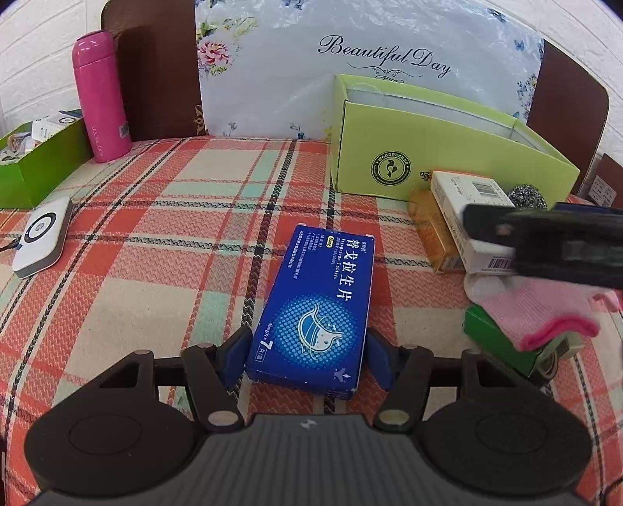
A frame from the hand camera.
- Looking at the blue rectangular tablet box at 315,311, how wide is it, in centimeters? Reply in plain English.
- The breadth of the blue rectangular tablet box at 315,311 is about 5.1 centimeters.
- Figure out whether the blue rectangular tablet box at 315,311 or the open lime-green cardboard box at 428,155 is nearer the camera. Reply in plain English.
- Measured from the camera, the closer of the open lime-green cardboard box at 428,155 and the blue rectangular tablet box at 315,311 is the blue rectangular tablet box.
